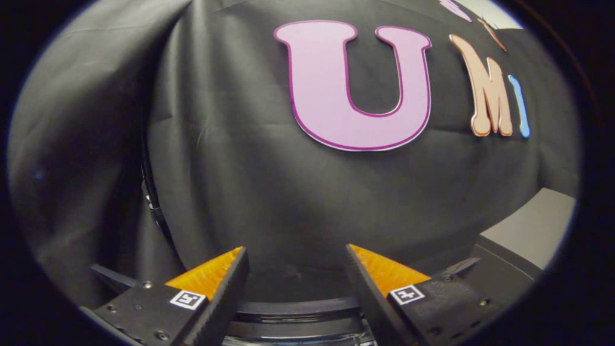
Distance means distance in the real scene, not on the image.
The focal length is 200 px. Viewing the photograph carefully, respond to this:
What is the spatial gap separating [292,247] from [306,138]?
241 millimetres

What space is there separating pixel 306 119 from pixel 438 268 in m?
0.594

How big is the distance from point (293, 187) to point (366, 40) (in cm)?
34.2

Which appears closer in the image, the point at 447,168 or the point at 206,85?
the point at 206,85

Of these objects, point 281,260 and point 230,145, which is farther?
point 281,260

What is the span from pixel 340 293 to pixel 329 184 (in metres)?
0.339

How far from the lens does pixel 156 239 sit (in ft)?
0.866

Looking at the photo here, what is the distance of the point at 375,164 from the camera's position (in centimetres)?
33.1

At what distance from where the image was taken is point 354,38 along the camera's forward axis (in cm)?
26.6

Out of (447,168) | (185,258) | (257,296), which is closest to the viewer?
(185,258)

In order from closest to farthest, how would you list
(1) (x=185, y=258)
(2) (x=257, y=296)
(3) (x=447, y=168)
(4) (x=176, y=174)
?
(4) (x=176, y=174) → (1) (x=185, y=258) → (3) (x=447, y=168) → (2) (x=257, y=296)

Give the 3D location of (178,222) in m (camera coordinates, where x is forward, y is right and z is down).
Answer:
(0.292, -0.235, 0.105)

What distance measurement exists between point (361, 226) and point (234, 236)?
25.0 centimetres

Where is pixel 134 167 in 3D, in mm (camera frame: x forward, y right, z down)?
(240, -299, -10)

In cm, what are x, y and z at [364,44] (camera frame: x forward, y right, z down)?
(27.0, 10.7, -26.6)

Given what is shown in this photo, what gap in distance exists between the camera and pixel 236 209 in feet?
1.105

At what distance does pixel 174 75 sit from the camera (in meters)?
0.243

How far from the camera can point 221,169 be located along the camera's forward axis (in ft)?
1.046

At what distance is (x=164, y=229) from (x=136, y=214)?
0.069 m

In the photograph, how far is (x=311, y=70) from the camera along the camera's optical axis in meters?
0.286

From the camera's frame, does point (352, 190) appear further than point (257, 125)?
Yes

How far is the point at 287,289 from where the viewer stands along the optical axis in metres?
0.391

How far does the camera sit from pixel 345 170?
0.333 meters
